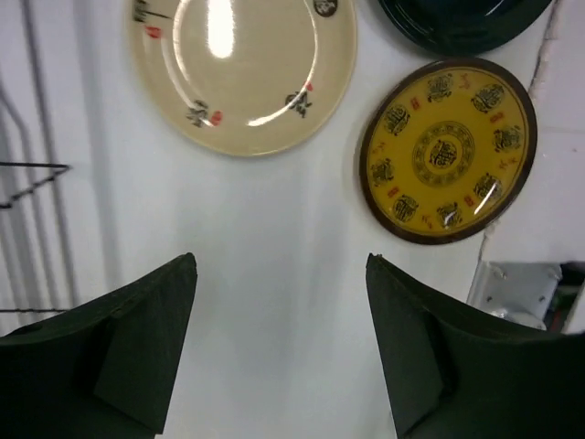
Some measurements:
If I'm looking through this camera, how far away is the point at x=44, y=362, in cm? The depth is 6.1 cm.
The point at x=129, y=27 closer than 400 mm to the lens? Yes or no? Yes.
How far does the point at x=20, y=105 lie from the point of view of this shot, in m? Maybe 0.245 m.
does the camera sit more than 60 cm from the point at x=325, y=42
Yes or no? No.
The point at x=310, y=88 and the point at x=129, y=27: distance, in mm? 126 mm
